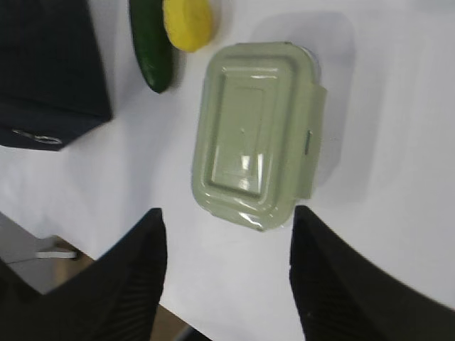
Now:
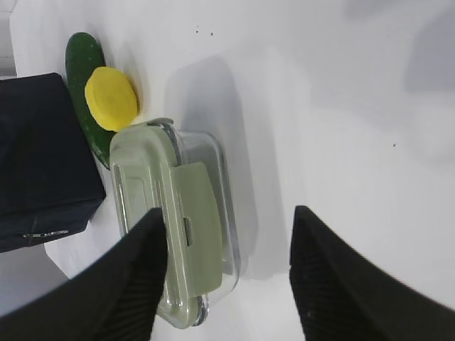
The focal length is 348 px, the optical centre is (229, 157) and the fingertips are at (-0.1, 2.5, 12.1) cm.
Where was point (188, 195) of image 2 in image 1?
[317, 111]
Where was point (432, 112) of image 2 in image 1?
out of view
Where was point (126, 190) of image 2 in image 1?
[226, 98]
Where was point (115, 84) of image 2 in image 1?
[201, 5]
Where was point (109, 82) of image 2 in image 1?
[197, 1]
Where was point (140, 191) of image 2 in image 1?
[254, 100]
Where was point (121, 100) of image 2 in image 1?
[204, 20]
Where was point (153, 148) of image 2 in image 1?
[296, 62]
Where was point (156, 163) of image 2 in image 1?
[296, 77]
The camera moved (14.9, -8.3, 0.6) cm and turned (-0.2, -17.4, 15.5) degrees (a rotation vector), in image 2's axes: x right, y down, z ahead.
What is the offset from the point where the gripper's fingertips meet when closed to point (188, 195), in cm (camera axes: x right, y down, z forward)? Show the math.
Same point in image 1: (317, 111)
Lens distortion: small
Without the rotation = (317, 111) rotated by (0.2, 17.4, -15.5) degrees = (423, 63)
Parallax in x = 423 - 188 = 235 px
Pixels from centre = 423 - 229 = 194 px
Depth = (focal length * move right - pixels from centre * move ahead) / parallax = (348 * 14.9 - 194 * 0.6) / 235 = (5185.2 - 116.4) / 235 = 5068.8 / 235 = 21.6 cm
Right of the camera = (x - centre x) * depth / focal length = (188 - 229) * 21.6 / 348 = -2.5 cm
Down from the camera = (y - centre y) * depth / focal length = (195 - 157) * 21.6 / 348 = 2.4 cm
From the fingertips = (right, down, depth) - fingertips = (-2.5, 2.4, 21.6) - (-0.1, 2.5, 12.1) = (-2.4, -0.1, 9.5) cm
Would the fingertips close on that exact spot? no
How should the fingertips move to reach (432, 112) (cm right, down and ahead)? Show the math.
Same point in image 1: out of view, so can't triangulate
Estimated depth: about 14.5 cm
Right of the camera = (x - centre x) * depth / focal length = (432 - 229) * 14.5 / 348 = 8.5 cm
Down from the camera = (y - centre y) * depth / focal length = (112 - 157) * 14.5 / 348 = -1.9 cm
From the fingertips = (right, down, depth) - fingertips = (8.5, -1.9, 14.5) - (-0.1, 2.5, 12.1) = (8.6, -4.4, 2.4) cm
Would the fingertips close on that exact spot? no
